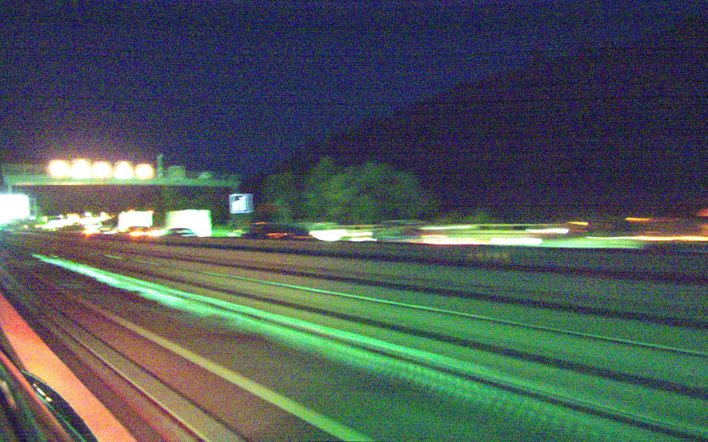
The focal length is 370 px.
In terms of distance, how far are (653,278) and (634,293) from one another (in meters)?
0.12

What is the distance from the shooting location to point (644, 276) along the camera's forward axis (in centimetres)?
176

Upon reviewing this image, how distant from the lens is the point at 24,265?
1199cm

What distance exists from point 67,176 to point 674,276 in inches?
1815

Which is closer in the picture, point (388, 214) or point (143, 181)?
point (388, 214)

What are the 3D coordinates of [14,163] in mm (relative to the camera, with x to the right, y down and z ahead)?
(-30992, -5101, 34197)

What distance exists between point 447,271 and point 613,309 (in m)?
0.90

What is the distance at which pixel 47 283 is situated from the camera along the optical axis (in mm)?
8944

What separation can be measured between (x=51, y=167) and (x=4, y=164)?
3.66 metres

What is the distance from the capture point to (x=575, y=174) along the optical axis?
71.3 meters

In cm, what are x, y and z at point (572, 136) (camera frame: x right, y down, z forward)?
(4444, -1604, 7301)

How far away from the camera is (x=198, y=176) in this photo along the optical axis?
46.3 meters

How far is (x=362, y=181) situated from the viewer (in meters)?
39.9

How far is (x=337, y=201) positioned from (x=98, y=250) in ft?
104

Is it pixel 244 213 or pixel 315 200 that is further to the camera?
pixel 244 213

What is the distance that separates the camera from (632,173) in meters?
76.1

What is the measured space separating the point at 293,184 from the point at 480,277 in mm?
47767

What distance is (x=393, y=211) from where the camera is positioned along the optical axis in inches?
1467

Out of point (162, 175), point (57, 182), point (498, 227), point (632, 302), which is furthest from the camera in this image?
point (162, 175)

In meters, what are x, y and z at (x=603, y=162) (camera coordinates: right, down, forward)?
(45.16, -9.89, 65.19)

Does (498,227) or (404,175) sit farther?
(404,175)

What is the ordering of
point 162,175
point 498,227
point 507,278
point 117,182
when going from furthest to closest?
point 162,175 > point 117,182 > point 498,227 > point 507,278

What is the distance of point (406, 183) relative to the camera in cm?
3695
